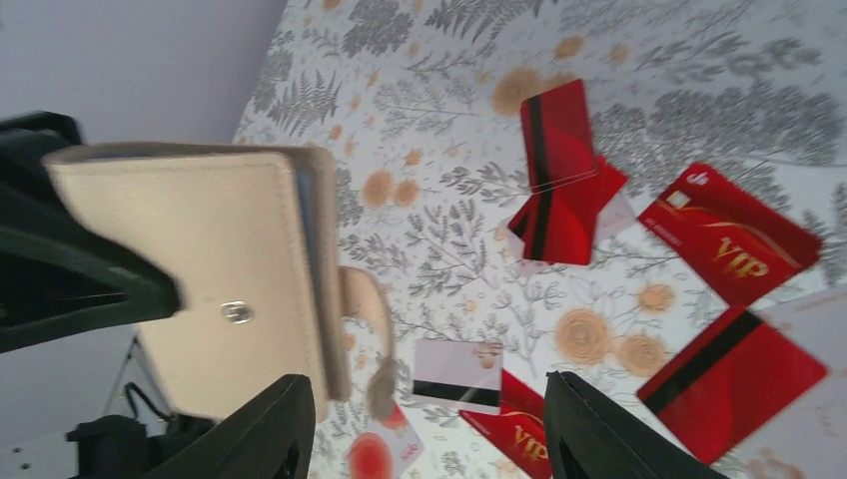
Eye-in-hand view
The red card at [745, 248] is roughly 5.5 centimetres across.
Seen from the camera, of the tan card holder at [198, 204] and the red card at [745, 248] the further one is the red card.
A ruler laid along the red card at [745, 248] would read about 8.6 centimetres.
